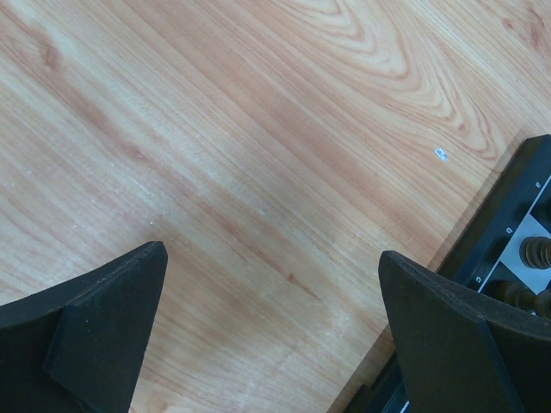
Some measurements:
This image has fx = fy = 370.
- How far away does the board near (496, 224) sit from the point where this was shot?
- 19.1 cm, roughly.
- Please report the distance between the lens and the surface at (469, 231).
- The surface at (469, 231) sits about 19.9 cm away.
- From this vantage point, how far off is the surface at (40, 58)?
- 16.1 cm.
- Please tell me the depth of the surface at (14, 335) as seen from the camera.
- Close to 6.3 cm.
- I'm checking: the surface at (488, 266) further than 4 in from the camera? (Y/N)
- Y
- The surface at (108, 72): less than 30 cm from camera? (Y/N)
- Y
